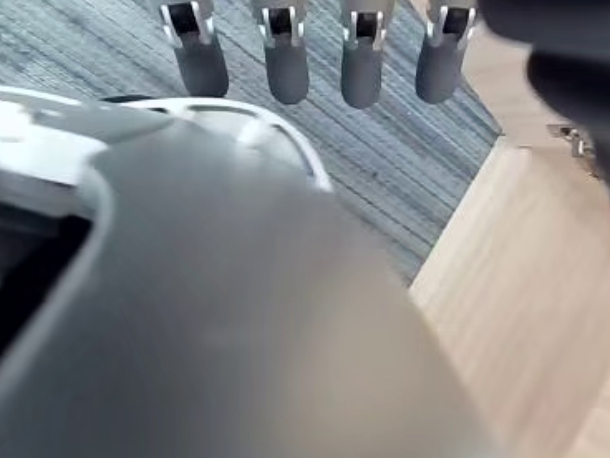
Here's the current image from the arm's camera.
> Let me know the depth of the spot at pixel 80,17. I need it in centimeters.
Approximately 54.2 cm
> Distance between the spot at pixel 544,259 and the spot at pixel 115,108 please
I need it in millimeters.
Approximately 687 mm
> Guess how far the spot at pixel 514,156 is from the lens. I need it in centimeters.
Approximately 68.4 cm
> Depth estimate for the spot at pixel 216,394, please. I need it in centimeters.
Approximately 8.3 cm
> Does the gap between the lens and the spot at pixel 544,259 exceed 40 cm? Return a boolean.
True
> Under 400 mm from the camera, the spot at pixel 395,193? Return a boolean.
False
